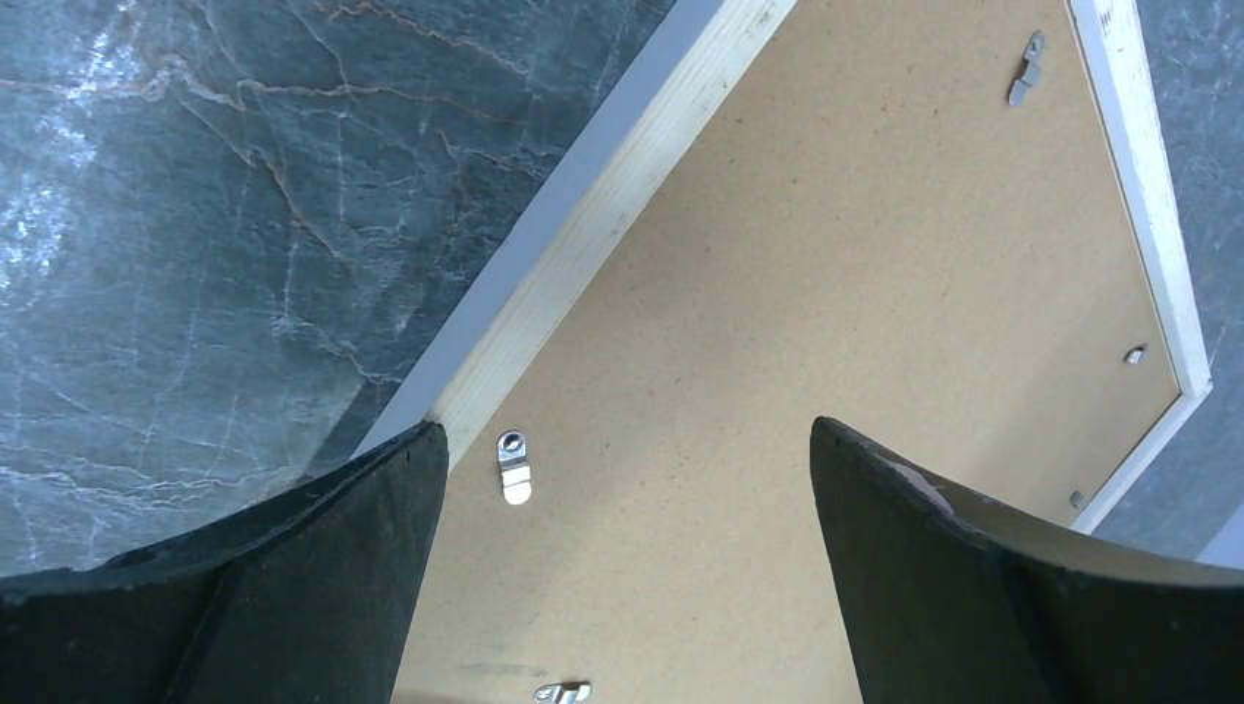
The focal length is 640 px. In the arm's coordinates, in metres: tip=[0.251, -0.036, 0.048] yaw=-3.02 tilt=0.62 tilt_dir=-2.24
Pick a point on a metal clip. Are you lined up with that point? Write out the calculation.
Metal clip: pixel (511, 443)
Where the gripper would land if it went straight down: (568, 372)
Offset right in the image ~ -0.018 m
Offset up in the image ~ -0.018 m
Image right, in the arm's axes = (cos(yaw), sin(yaw)) = (cos(-3.02), sin(-3.02)) = (-0.993, -0.121)
Image up, in the arm's axes = (-sin(yaw), cos(yaw)) = (0.121, -0.993)
Move = offset right * image right + offset up * image up = -0.018 * (-0.993, -0.121) + (-0.018) * (0.121, -0.993) = (0.016, 0.020) m
New position = tip + move = (0.251, -0.036) + (0.016, 0.020) = (0.267, -0.016) m
Distance to move = sqrt(0.016**2 + 0.020**2) = 0.026 m
Lined up (within 0.02 m)? 0.026 >= 0.02, so no
